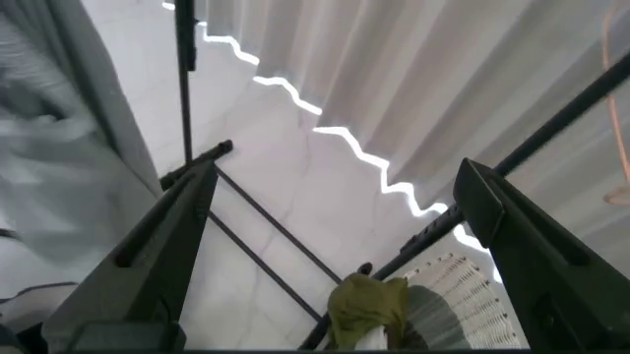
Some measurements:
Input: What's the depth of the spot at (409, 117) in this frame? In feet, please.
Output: about 4.1 feet
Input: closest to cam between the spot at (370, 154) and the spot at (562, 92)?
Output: the spot at (562, 92)
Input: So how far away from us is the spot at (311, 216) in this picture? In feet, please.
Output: about 4.0 feet
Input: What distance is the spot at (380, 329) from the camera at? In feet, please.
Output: about 1.9 feet
